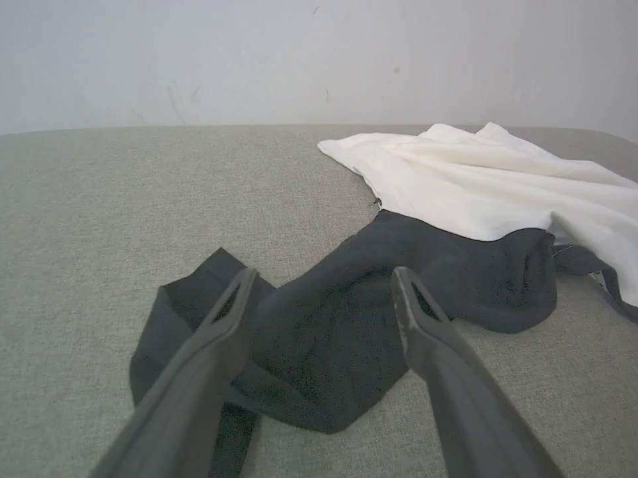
In camera coordinates, pixel column 167, row 242 has a depth of 25 cm.
The 3D distance between pixel column 574, row 147 and pixel column 278, row 411 comes to 52 cm.
The range from the camera to pixel column 278, row 411 is 16 cm.
Pixel column 267, row 427 lies at roughly 17 cm from the camera.
The distance separating pixel column 267, row 427 and pixel column 491, row 38 is roughly 70 cm.
The distance from the camera to pixel column 574, row 147 is 44 cm.
From the viewpoint of this photo, pixel column 248, row 380 is 16 cm away.
